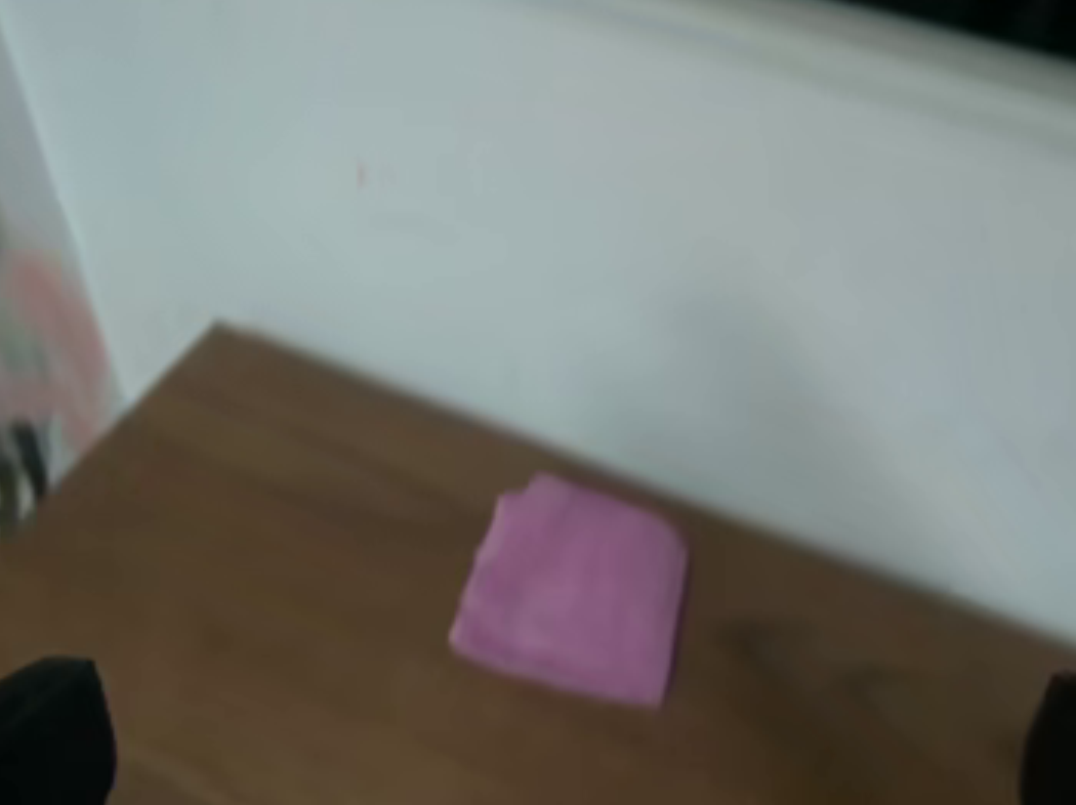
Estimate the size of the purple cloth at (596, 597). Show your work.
Physical size ≈ 14.7 cm
Opposite edges: (478, 558), (674, 623)
Apparent size = √((674 - 478)² + (623 - 558)²) = 206 px
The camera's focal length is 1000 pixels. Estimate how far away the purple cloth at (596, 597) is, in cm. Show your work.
Distance from the camera = focal length × physical size / apparent size = 1000 × 14.7 / 206 = 71.4 cm
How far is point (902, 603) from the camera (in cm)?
75.6
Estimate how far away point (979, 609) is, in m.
0.771
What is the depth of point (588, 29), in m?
0.622
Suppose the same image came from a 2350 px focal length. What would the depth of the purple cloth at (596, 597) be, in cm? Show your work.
Distance from the camera = focal length × physical size / apparent size = 2350 × 14.7 / 206 = 167.7 cm
